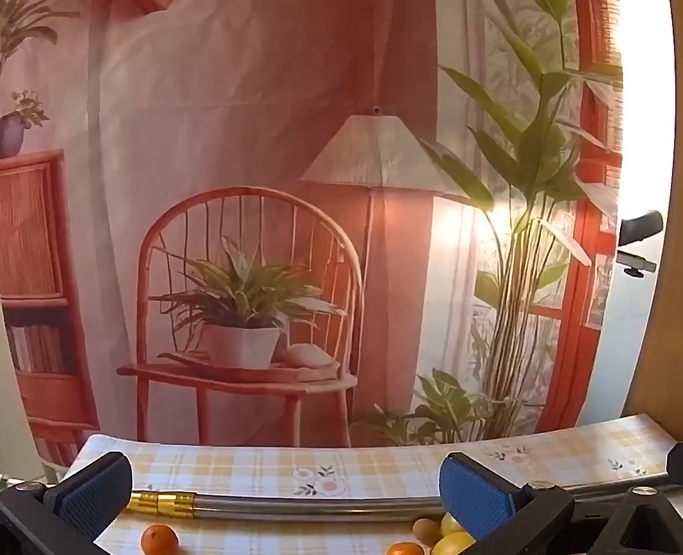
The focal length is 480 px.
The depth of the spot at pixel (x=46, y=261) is 80 centimeters.
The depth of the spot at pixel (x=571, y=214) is 82 centimeters.
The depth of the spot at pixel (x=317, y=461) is 59 centimeters.
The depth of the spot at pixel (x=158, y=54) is 72 centimeters.
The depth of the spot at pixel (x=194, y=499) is 45 centimeters.
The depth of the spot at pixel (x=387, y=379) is 90 centimeters.
